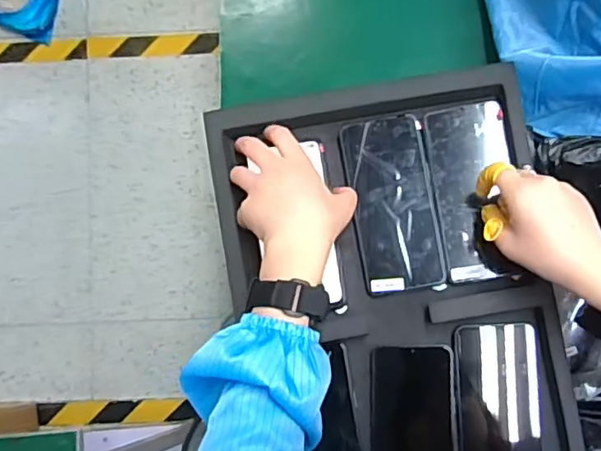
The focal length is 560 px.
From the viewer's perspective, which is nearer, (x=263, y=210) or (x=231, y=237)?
(x=263, y=210)

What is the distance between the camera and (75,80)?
1.308 metres

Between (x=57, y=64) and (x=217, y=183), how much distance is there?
0.926 m

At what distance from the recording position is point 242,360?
1.210 feet

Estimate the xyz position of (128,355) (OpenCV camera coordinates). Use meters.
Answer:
(-0.326, 0.262, 1.141)

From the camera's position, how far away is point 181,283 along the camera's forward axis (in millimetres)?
1150

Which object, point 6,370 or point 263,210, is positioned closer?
point 263,210

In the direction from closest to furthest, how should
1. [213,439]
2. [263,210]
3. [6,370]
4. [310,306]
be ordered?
[213,439], [310,306], [263,210], [6,370]

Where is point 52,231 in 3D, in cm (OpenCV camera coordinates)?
(-47.7, 2.6, 123.2)

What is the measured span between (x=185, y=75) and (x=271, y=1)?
1.913ft

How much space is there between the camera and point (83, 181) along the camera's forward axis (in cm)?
124.0

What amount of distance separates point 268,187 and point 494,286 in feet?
0.708

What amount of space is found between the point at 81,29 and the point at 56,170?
0.303 meters

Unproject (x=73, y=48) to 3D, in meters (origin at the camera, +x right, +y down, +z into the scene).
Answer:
(-0.445, -0.345, 1.323)

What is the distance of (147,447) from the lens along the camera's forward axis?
78.0 centimetres

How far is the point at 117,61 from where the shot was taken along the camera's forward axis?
1.296 m

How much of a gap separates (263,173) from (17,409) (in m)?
0.919

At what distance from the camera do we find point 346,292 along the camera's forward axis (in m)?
0.521

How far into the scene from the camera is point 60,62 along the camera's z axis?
132.3 cm

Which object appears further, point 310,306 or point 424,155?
point 424,155

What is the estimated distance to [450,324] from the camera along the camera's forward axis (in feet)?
1.641

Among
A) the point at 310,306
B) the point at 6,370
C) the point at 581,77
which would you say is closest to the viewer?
the point at 310,306

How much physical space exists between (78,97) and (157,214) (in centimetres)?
31.4
